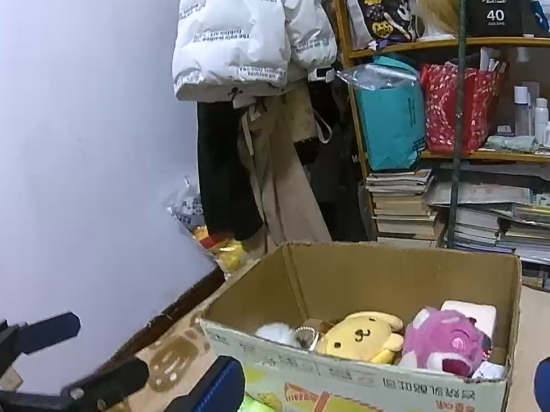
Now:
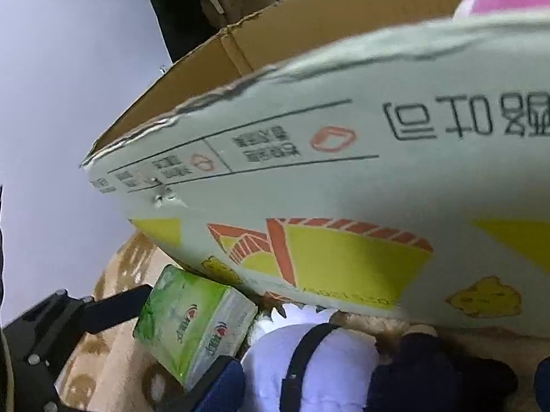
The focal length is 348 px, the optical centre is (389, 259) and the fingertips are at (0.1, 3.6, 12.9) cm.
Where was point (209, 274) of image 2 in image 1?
[261, 400]
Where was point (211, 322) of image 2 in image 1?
out of view
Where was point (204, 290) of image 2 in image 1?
[261, 409]
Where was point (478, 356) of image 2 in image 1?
out of view
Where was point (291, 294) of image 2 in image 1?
out of view
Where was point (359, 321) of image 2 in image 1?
out of view
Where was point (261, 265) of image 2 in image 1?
[303, 405]
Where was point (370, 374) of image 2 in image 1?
out of view
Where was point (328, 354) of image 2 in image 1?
out of view
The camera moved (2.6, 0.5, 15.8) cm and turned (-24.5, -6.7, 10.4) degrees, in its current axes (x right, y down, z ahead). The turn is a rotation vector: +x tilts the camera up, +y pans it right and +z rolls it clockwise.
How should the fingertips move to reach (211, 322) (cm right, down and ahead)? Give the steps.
In image 1: out of view, so can't triangulate
Depth ≈ 14.2 cm
Right of the camera ≈ -8.2 cm
Down from the camera ≈ 2.9 cm
Offset = (right, down, depth) - fingertips = (-8.2, 2.9, 14.2) - (0.1, 3.6, 12.9) = (-8.3, -0.7, 1.3) cm
Between the fingers? no
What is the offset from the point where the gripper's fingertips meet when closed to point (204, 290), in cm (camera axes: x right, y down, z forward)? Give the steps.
In image 1: (261, 409)
Lens distortion: large, but it mostly cancels out here
Without the rotation = (261, 409) rotated by (24.5, 6.7, -10.4) degrees = (328, 265)
Shift in x = 328 - 204 = 124 px
Pixels from centre = 328 - 389 = -61 px
Depth = (focal length * move right - pixels from centre * move ahead) / shift = (348 * 2.6 - (-61) * 15.8) / 124 = (904.8 - (-963.8)) / 124 = 1868.6 / 124 = 15.1 cm
Right of the camera ≈ -9.0 cm
Down from the camera ≈ 1.5 cm
Offset = (right, down, depth) - fingertips = (-9.0, 1.5, 15.1) - (0.1, 3.6, 12.9) = (-9.1, -2.1, 2.2) cm
Between the fingers? no
